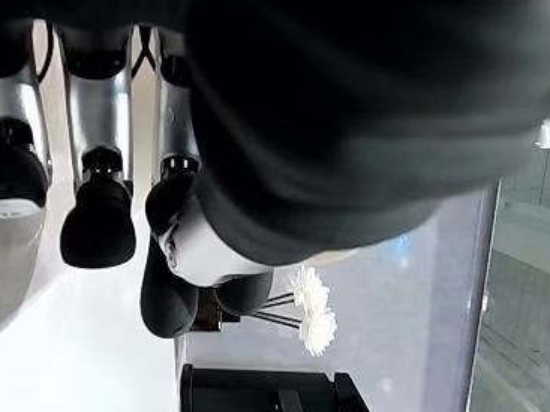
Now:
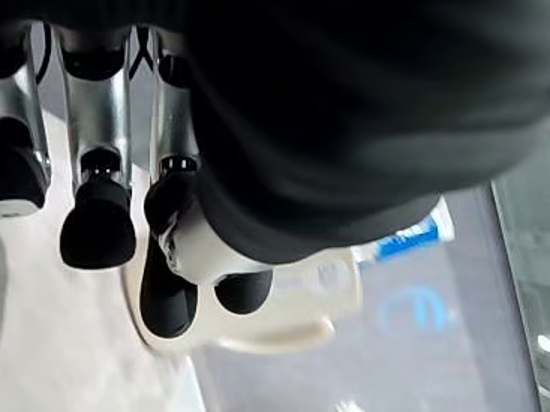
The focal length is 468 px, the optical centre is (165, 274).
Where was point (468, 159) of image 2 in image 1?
on the gripper
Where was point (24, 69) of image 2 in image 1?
on the gripper
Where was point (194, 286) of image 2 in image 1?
on the gripper
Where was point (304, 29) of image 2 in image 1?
on the gripper
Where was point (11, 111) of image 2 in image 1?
on the gripper
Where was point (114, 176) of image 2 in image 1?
on the gripper
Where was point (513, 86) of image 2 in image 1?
on the gripper
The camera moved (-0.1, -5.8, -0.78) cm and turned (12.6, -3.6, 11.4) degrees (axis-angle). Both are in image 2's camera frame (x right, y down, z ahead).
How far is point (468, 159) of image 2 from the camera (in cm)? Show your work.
In image 1: it moves with the camera, so can't triangulate
Depth by eye ~ 5.5 cm
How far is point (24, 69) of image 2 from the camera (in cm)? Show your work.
In image 1: it moves with the camera, so can't triangulate
Depth by eye ~ 12.9 cm
